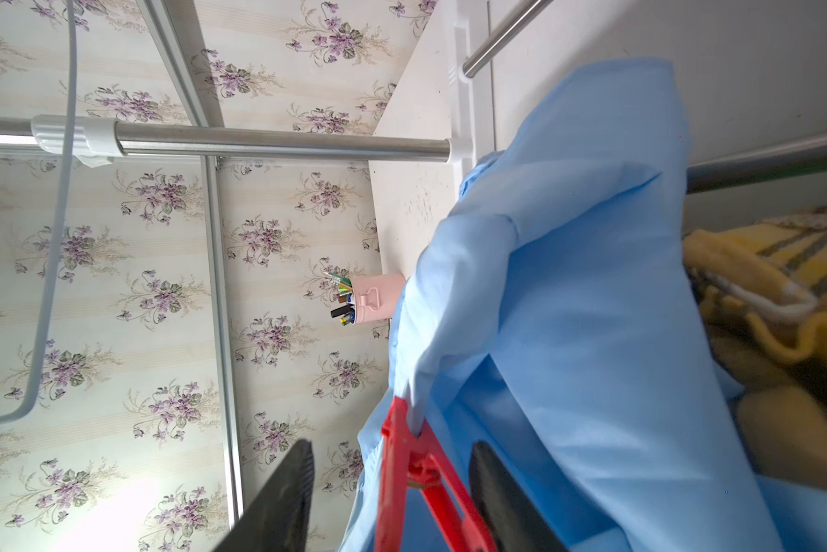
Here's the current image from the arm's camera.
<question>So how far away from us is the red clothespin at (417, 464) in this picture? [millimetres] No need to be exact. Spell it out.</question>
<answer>Ninety millimetres.</answer>
